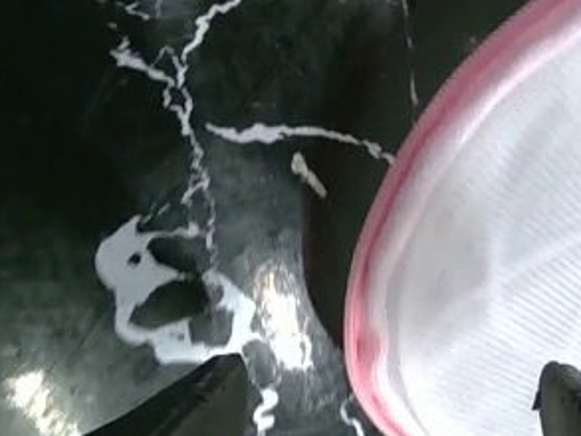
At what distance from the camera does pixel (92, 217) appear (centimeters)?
13.5 centimeters
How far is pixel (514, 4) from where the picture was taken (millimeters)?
138 millimeters
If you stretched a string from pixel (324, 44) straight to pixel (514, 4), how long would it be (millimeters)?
37 millimeters
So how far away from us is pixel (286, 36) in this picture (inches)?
5.1 inches
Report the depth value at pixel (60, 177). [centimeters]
13.0 centimeters
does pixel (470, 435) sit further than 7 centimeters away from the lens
yes
